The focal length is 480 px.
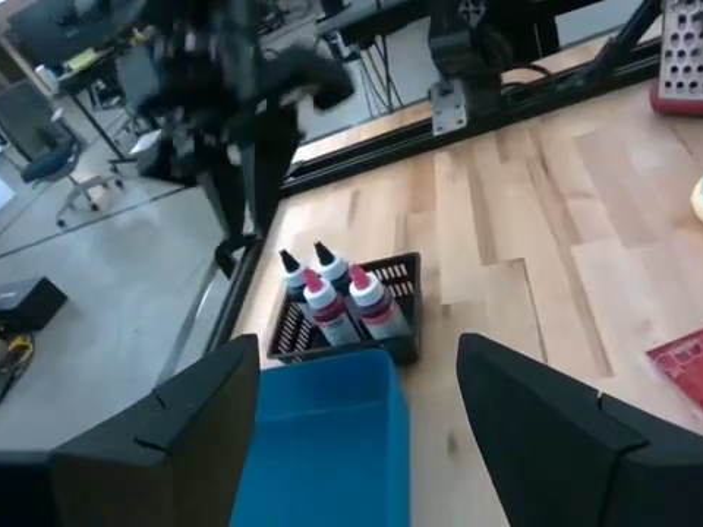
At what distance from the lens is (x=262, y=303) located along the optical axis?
2.064 feet

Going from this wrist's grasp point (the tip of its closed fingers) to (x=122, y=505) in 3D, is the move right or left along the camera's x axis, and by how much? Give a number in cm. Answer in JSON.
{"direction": "left", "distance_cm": 2.5}

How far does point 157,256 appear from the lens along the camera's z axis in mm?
2918

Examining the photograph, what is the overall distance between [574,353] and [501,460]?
35.3cm

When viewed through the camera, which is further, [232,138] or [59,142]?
[59,142]

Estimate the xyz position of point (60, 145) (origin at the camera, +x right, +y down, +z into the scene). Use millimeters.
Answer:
(-2465, -1001, 3834)

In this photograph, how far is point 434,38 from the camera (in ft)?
2.07

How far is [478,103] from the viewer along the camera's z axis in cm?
70.8

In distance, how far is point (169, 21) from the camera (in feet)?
1.08

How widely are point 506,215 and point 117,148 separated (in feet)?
16.66

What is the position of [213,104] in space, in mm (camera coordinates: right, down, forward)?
(-100, -114, 334)

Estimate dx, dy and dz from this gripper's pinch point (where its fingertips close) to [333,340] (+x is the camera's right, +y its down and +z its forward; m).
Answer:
(-0.021, 0.055, 0.356)

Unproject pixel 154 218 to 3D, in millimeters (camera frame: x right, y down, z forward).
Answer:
(-1464, -332, 3419)

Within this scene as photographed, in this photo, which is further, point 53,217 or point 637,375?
point 53,217

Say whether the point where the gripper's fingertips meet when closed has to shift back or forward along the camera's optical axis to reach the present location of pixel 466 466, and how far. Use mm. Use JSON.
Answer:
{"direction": "forward", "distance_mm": 259}

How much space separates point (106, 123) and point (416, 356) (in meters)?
5.39

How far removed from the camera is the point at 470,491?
1.161ft

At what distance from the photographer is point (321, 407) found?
451 mm

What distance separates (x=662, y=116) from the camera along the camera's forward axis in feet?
1.91

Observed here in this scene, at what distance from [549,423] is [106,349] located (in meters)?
2.66

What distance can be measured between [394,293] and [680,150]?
341 mm

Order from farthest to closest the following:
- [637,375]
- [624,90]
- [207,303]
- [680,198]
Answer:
[207,303] → [624,90] → [680,198] → [637,375]

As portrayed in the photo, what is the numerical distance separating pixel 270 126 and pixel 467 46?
1.338 feet

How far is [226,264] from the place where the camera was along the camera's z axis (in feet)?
2.39

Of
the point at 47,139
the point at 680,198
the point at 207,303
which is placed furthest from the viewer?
the point at 47,139

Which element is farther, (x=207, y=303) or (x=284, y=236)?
(x=207, y=303)

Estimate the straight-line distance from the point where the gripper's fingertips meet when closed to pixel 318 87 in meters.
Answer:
0.24
